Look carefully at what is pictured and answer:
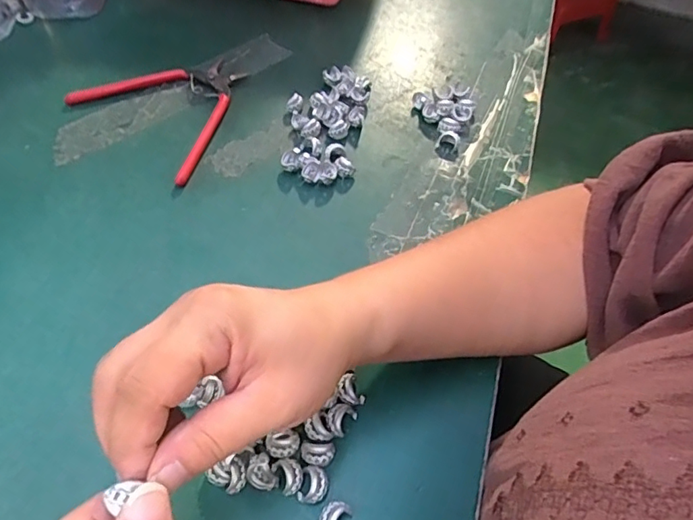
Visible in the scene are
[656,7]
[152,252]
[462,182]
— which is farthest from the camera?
[656,7]

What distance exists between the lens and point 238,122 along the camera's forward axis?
434 millimetres

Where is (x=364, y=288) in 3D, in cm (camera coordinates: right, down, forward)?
(0.9, 1.4, 25.0)

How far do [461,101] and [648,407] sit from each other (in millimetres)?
323

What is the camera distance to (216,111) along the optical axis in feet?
1.431

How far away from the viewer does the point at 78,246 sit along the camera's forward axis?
1.166ft

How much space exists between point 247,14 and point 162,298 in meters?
0.327

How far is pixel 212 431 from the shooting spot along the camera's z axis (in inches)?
7.75

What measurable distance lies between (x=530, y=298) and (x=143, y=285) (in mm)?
238

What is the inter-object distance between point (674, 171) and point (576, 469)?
0.178 m

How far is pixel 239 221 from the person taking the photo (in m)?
0.375

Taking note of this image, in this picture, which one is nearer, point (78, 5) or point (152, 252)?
point (152, 252)

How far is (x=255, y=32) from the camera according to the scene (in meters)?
0.507

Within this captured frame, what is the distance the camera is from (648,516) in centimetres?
16.9

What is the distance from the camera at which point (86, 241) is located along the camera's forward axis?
0.358m

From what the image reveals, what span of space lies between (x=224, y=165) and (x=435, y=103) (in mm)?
187

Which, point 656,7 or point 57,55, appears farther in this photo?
point 656,7

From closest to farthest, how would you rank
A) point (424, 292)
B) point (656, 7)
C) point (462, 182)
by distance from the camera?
1. point (424, 292)
2. point (462, 182)
3. point (656, 7)

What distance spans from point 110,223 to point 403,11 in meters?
0.368

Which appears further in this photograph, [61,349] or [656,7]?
[656,7]

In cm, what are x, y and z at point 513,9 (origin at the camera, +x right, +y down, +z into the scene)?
(17.8, -26.8, 55.9)

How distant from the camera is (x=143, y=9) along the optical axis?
1.716 ft

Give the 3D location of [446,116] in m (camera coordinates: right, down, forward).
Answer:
(0.085, -0.122, 0.443)
